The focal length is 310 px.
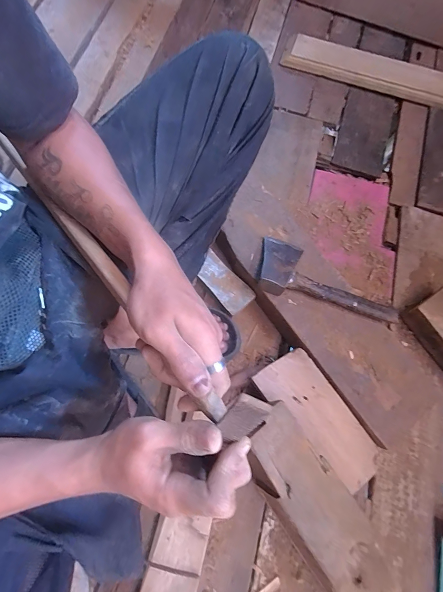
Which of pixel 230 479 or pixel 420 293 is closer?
pixel 230 479

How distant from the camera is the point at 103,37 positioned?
0.70m

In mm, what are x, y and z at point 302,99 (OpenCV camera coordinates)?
(213, -518, 816)

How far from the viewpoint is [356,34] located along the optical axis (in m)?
0.89

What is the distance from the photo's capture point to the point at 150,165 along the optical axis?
36.1cm

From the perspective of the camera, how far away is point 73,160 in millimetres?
320

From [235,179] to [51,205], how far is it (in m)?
0.24

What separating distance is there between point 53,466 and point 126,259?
0.19 m

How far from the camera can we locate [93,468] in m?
0.25

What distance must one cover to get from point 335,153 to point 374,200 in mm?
165

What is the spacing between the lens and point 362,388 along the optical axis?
0.53m

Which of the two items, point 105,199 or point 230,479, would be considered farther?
point 105,199

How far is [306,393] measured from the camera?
0.53 meters

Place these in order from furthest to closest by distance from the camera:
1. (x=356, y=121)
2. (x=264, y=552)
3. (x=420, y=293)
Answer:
(x=356, y=121) → (x=420, y=293) → (x=264, y=552)

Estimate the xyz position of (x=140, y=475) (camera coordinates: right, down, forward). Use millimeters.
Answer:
(-61, 136, 233)

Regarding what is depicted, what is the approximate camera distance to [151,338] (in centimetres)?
24.6

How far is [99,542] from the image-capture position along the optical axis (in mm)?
342

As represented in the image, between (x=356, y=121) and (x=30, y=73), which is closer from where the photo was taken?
(x=30, y=73)

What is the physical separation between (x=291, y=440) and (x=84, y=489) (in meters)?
0.29

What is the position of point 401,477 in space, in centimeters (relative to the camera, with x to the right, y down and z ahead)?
(32.8, 32.9, 56.5)

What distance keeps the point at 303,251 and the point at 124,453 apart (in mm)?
474

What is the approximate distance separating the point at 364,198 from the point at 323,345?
394 mm

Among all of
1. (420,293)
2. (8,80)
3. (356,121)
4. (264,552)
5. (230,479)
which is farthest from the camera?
(356,121)
